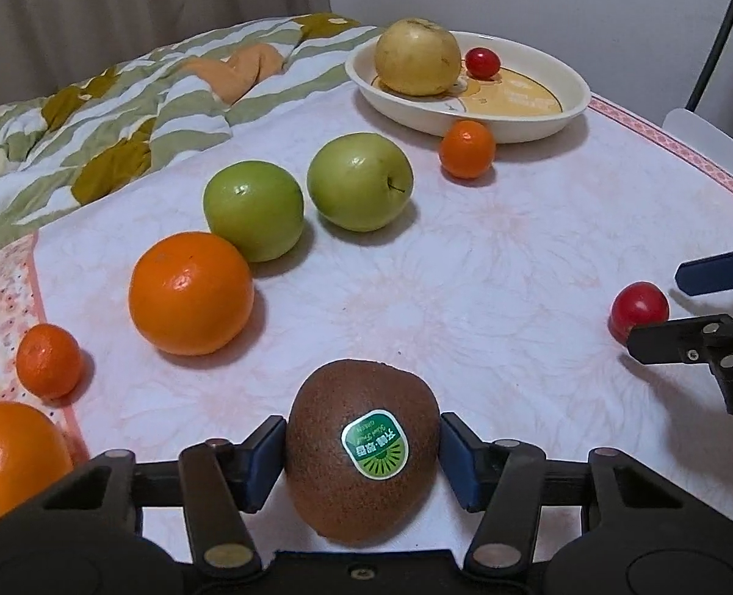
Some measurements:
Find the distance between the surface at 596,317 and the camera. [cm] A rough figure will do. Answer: 21 cm
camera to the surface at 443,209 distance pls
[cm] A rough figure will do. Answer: 26 cm
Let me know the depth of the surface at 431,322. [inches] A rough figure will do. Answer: 8 in
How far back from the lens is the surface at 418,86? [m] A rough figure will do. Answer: 0.33 m
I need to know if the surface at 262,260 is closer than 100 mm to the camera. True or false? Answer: false
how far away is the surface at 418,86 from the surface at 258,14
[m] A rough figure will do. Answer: 1.32 m
